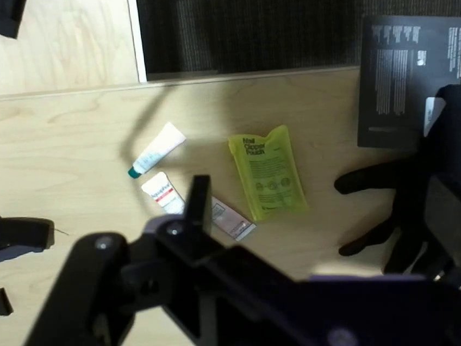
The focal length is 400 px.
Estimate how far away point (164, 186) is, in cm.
42.1
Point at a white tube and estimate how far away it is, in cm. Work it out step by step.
Position in the image: (159, 148)
Edges: (128, 172), (178, 129)
Apparent size = sqrt((178 - 128)^2 + (172 - 129)^2) = 66 px
Real size ≈ 7.1 cm
Distance = focal length * real size / apparent size = 400 * 7.1 / 66 = 43.0 cm
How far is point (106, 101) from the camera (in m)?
0.40
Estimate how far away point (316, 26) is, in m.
1.14
